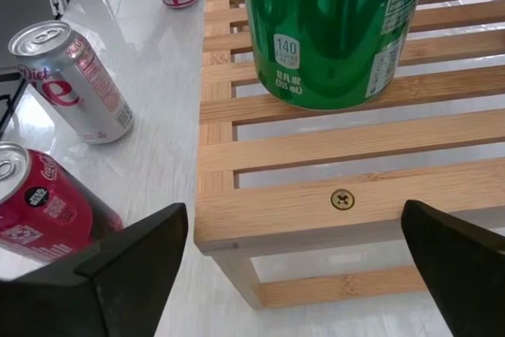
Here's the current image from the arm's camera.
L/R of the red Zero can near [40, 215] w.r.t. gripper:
left
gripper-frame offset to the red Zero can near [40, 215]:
left: 16.3 cm; down: 4.2 cm; forward: 7.8 cm
